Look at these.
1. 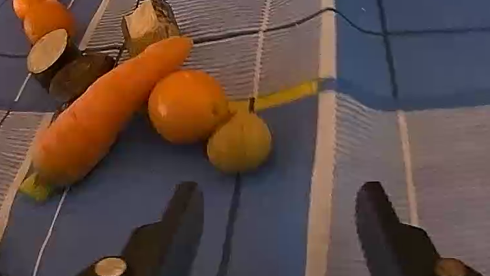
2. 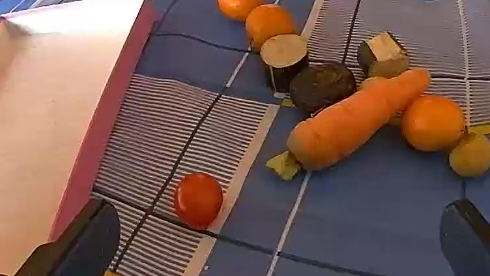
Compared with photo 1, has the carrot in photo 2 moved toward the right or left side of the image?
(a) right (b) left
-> (a)
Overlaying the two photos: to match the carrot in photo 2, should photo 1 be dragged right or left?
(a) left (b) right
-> (b)
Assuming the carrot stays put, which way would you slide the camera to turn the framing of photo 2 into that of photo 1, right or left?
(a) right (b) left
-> (a)
